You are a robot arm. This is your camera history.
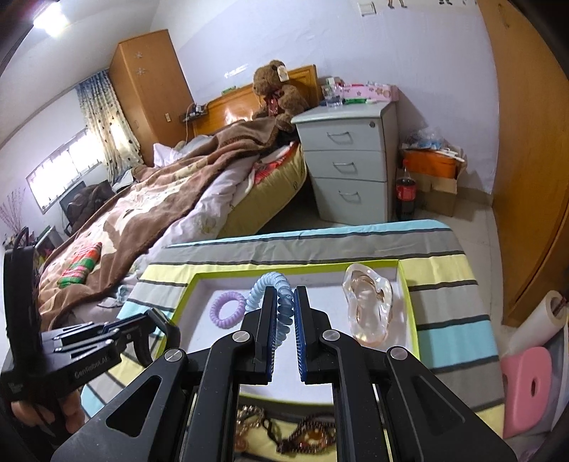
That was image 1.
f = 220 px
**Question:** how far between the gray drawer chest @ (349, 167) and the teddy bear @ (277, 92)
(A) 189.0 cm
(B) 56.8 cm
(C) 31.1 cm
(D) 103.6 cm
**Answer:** B

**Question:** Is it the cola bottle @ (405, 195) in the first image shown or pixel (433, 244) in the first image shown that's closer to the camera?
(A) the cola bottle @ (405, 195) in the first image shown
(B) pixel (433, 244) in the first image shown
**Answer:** B

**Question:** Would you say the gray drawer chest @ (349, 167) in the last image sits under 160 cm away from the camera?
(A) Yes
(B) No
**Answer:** A

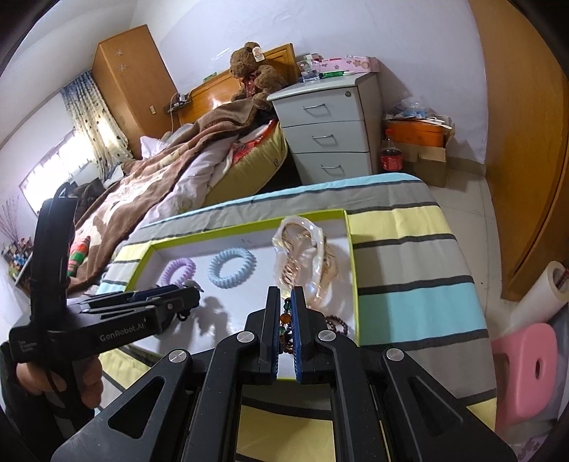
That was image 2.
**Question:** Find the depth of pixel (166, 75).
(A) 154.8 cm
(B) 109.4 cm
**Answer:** A

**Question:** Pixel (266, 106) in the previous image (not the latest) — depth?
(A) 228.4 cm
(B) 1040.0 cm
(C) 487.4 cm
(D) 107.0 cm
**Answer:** D

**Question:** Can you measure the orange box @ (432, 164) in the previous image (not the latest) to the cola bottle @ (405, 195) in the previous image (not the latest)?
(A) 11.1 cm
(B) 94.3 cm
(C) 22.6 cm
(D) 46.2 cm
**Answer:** C

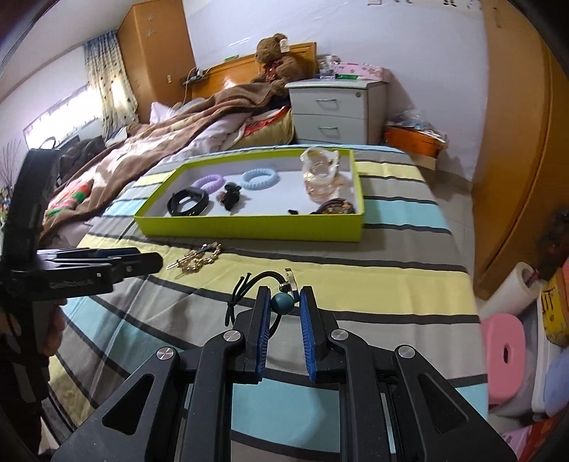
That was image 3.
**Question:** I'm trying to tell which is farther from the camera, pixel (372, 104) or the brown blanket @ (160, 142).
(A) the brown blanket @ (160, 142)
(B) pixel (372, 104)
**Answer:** A

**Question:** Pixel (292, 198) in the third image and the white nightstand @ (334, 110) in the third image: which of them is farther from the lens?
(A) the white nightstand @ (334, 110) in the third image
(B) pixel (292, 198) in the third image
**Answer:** A

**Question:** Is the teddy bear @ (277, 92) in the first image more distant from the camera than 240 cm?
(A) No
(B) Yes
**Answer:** A

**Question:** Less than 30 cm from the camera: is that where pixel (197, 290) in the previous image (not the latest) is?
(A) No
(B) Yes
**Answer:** B

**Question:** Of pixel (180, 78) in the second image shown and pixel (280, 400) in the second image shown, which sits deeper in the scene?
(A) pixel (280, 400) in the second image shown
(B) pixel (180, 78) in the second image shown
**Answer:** B

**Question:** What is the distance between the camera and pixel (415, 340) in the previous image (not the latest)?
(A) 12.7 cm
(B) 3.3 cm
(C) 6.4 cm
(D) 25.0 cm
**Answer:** A

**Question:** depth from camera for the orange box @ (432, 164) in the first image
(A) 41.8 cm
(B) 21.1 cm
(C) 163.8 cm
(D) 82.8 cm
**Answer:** D

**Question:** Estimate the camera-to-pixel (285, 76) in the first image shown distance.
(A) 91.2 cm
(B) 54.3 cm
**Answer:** A

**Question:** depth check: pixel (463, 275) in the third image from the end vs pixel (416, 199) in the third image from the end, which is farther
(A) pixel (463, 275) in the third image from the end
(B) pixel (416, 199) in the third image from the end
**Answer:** B

